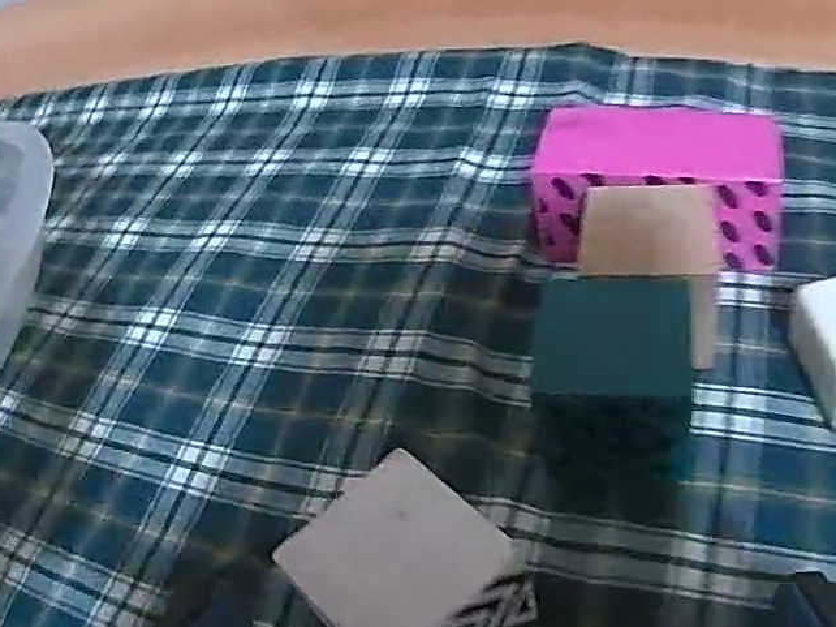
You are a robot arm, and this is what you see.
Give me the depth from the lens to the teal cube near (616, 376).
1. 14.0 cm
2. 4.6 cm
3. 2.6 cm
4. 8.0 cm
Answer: 1. 14.0 cm
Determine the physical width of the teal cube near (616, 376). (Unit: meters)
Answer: 0.029 m
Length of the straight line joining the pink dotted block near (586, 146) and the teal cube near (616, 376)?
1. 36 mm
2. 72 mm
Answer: 2. 72 mm
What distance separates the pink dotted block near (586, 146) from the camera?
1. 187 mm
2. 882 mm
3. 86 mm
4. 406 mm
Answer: 1. 187 mm
